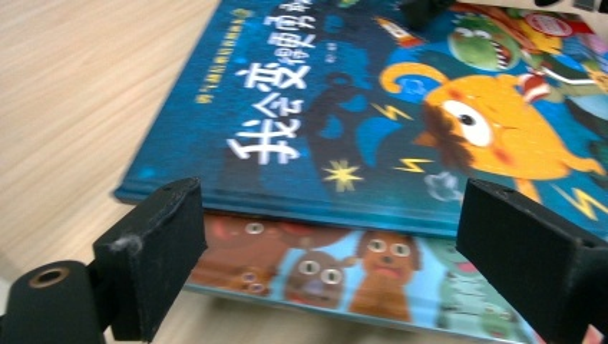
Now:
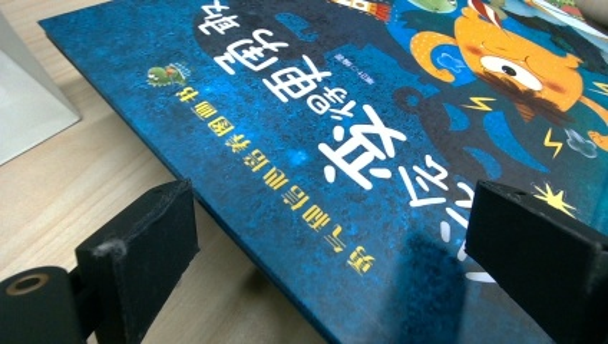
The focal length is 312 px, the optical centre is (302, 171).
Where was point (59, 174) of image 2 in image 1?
out of view
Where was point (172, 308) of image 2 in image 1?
out of view
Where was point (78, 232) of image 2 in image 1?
out of view
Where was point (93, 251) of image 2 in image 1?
on the gripper
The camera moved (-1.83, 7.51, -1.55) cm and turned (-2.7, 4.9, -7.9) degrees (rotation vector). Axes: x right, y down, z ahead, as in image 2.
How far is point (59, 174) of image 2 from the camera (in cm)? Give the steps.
In image 1: out of view, so can't triangulate
Depth ≈ 13.4 cm
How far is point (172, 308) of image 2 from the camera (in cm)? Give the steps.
In image 1: out of view, so can't triangulate
Depth ≈ 11.6 cm
